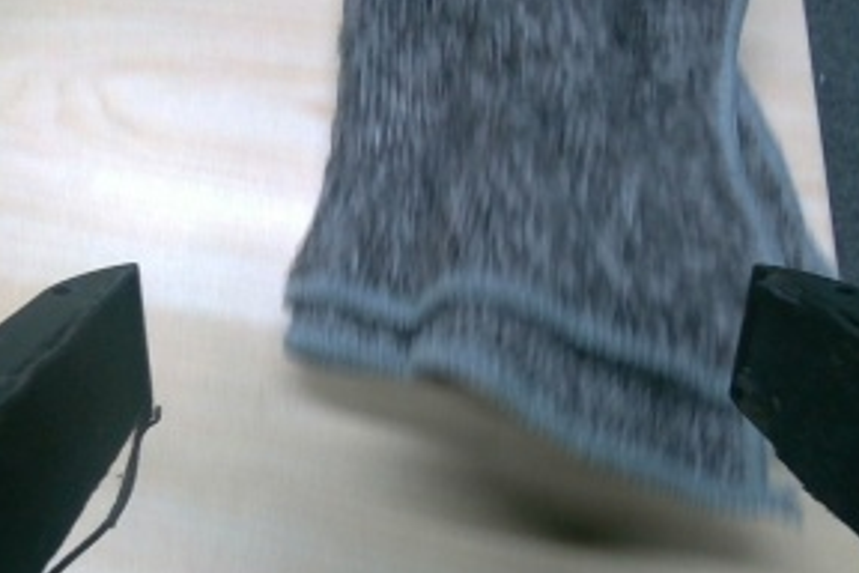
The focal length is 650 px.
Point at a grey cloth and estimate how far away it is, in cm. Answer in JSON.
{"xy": [565, 186], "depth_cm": 13.3}
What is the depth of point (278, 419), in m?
0.153
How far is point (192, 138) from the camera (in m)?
0.194
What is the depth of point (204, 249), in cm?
17.6
